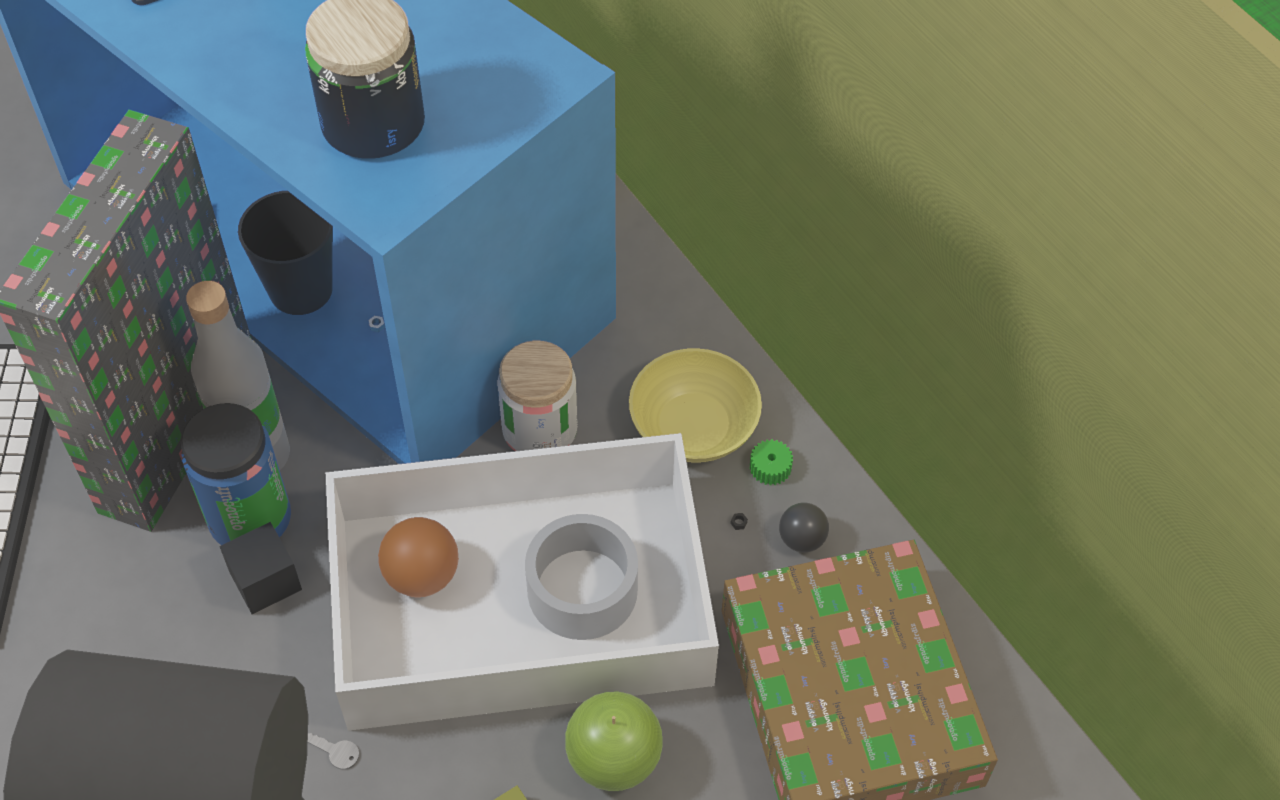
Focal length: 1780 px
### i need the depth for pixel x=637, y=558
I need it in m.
The depth is 1.47 meters.

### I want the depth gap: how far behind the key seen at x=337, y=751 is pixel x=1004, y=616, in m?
The gap is 0.74 meters.

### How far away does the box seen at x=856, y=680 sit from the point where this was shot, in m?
About 1.41 meters from the camera.

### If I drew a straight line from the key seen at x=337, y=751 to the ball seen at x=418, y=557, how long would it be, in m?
Roughly 0.17 meters in a straight line.

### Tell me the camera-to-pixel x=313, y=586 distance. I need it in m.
Pixel x=313, y=586 sits about 1.51 meters away.

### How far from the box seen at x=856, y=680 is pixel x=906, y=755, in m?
0.07 meters

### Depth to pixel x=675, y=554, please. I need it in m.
It's 1.53 meters away.

